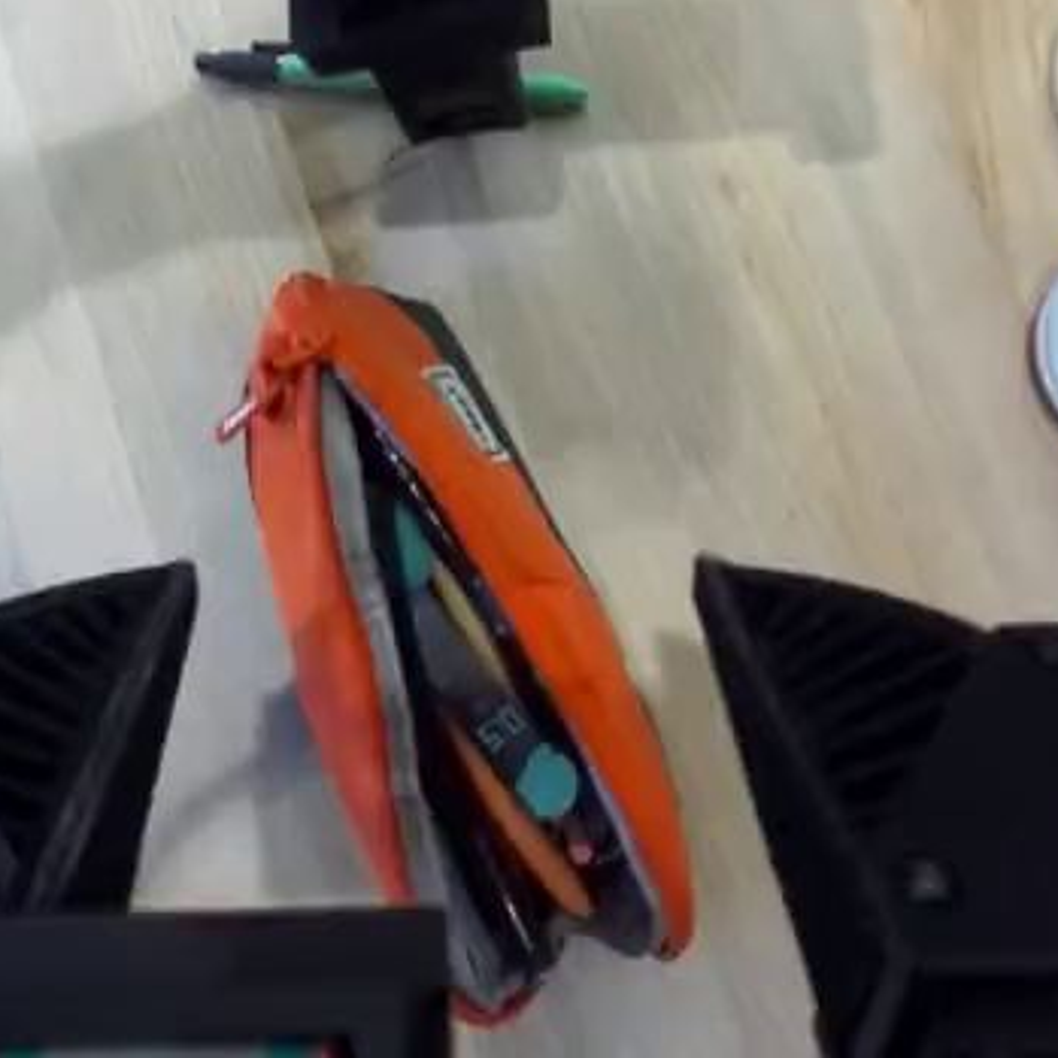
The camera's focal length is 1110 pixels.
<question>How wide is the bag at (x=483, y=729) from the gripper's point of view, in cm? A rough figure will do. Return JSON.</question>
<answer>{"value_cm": 9}</answer>
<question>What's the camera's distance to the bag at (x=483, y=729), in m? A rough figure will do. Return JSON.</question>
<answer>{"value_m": 0.35}</answer>
